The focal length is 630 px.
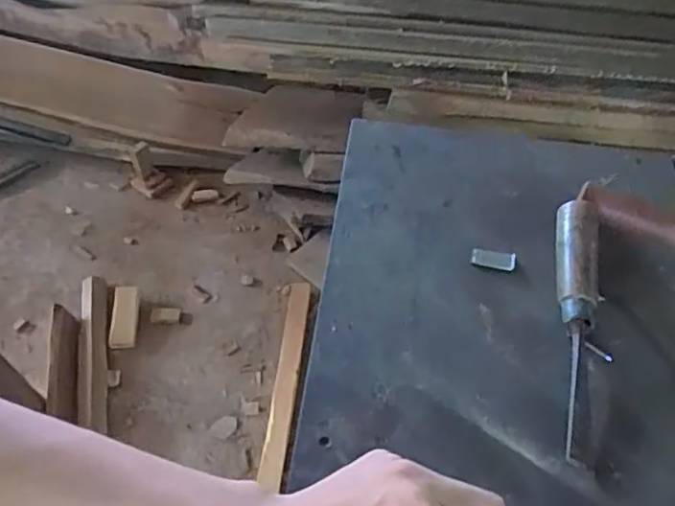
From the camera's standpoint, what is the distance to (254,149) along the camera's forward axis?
1461 millimetres

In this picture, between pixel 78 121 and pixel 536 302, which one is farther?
pixel 78 121

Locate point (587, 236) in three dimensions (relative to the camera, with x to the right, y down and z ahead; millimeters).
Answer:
(200, -13, 504)

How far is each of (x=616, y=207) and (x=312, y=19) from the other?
39.06 inches

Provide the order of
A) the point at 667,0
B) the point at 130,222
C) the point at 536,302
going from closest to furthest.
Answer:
the point at 536,302, the point at 667,0, the point at 130,222

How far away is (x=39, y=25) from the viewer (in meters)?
1.659

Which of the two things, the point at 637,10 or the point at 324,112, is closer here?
the point at 637,10

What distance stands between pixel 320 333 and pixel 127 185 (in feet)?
3.872

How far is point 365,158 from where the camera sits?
60.2 centimetres

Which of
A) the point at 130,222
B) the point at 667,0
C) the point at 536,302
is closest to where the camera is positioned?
the point at 536,302

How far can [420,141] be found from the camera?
62.4 centimetres

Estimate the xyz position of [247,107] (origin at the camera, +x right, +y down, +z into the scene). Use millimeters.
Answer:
(-223, -362, 1568)

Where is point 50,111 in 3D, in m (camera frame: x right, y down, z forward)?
(-0.697, -0.343, 1.528)

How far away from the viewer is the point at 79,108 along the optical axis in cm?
152.9

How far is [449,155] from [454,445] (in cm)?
29.2

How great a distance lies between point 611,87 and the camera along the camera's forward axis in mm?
1322

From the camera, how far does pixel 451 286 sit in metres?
0.514

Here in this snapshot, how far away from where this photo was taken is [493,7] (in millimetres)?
1326

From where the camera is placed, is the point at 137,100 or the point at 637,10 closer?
the point at 637,10

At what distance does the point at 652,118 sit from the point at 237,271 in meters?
0.946

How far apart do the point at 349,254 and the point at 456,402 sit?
0.507 ft

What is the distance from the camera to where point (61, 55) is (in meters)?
1.609

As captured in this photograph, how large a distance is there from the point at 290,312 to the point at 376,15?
65.9cm
